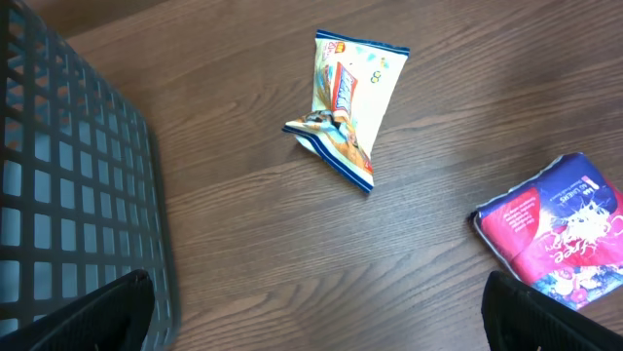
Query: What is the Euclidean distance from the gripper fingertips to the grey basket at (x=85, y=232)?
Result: I'd put it at 26.4 cm.
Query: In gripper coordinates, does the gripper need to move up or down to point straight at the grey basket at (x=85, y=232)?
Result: Shift down.
